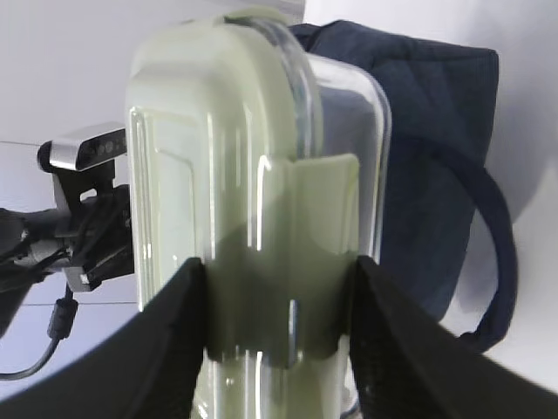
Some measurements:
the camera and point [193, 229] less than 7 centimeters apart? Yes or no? No
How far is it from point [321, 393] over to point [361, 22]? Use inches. 22.1 inches
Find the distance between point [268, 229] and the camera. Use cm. 9.3 centimeters
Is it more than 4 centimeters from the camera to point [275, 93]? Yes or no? Yes
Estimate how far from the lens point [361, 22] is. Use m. 0.580 meters
